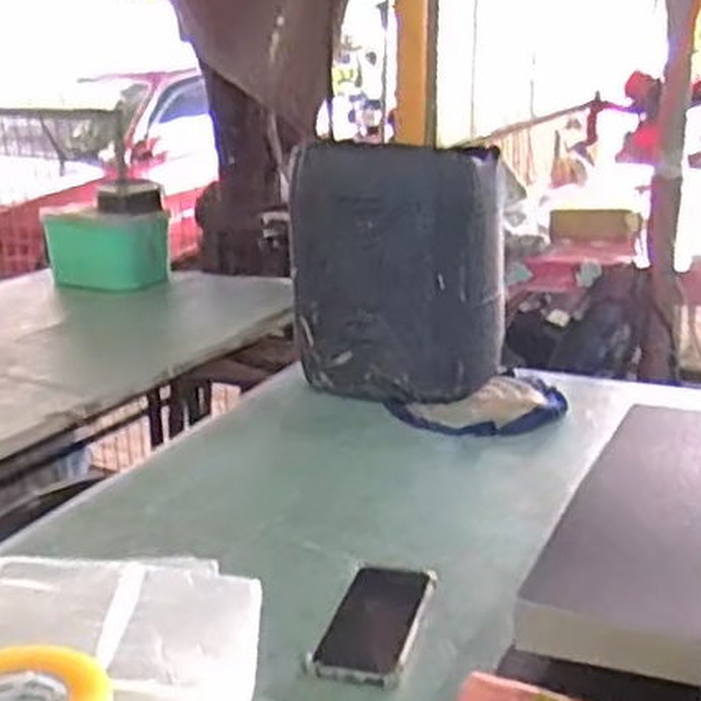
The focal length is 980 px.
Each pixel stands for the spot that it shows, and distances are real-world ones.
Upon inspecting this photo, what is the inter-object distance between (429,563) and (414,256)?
46.6 cm

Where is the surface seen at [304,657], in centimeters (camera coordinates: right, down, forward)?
(-3.9, 26.1, 83.4)

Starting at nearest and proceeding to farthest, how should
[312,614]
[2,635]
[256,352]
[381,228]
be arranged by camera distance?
[2,635], [312,614], [381,228], [256,352]

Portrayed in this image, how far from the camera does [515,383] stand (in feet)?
4.88

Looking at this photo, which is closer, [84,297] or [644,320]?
[644,320]

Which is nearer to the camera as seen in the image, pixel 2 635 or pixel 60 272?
pixel 2 635

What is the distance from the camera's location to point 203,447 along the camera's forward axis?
1.29 metres

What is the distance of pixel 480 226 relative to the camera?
1.35m

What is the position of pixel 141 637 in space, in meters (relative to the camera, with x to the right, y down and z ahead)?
(-0.175, 0.239, 0.816)

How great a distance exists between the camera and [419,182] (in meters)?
1.30

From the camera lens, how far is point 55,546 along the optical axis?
104.8 cm

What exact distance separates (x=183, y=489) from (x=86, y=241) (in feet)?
5.54

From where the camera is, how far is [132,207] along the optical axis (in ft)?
9.29

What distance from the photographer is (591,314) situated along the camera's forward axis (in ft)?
7.06

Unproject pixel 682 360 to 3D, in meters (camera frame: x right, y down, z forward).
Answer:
(0.939, 0.028, 2.793)

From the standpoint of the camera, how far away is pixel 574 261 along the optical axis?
2.36 metres

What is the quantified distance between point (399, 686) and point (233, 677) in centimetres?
13.6

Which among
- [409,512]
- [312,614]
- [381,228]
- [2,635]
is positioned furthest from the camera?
[381,228]

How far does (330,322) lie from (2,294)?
65.74 inches

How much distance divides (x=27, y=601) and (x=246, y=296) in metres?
2.08

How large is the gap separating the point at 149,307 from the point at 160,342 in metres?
0.11

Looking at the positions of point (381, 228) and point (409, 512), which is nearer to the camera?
point (409, 512)

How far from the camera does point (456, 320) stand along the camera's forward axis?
1369mm
